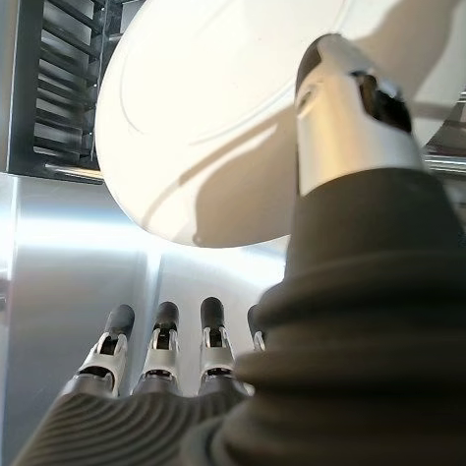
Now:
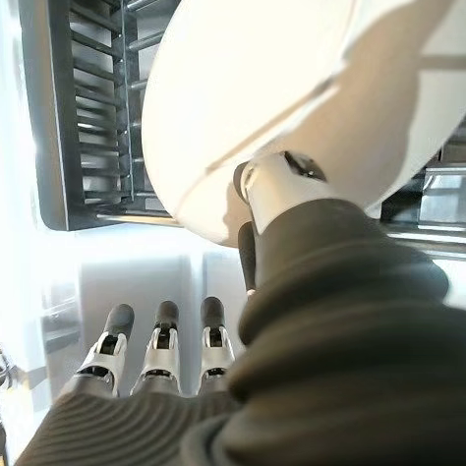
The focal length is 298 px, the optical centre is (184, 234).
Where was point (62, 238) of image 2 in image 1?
[0, 181]
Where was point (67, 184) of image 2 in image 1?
[15, 121]
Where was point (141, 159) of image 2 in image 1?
hidden
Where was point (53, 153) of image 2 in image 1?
[4, 84]
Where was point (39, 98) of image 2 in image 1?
out of view
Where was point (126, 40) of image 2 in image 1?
out of view
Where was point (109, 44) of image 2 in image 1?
out of view
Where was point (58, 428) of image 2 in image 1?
on the gripper
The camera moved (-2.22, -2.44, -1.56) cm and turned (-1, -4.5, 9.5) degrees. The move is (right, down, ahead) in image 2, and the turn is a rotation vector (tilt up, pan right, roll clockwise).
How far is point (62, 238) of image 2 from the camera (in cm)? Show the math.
Match in image 1: (0, 181)
Lens distortion: small
With the camera's turn undone = (0, 181) rotated by (1, 4.5, -9.5) degrees = (24, 206)
Parallax in x = 24 − 62 = -38 px
Pixels from centre = 24 − 184 = -160 px
Depth = (focal length × move right − pixels from centre × move ahead) ÷ parallax = (298 × (-2.22) − (-160) × (-1.56)) ÷ (-38) = (-661.56 − 249.6) ÷ (-38) = -911.16 ÷ (-38) = 24.0 cm
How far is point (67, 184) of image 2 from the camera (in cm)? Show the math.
Match in image 1: (15, 121)
Lens distortion: small
With the camera's turn undone = (15, 121) rotated by (1, 4.5, -9.5) degrees = (28, 147)
Parallax in x = 28 − 67 = -39 px
Pixels from centre = 28 − 184 = -156 px
Depth = (focal length × move right − pixels from centre × move ahead) ÷ parallax = (298 × (-2.22) − (-156) × (-1.56)) ÷ (-39) = (-661.56 − 243.36) ÷ (-39) = -904.92 ÷ (-39) = 23.2 cm
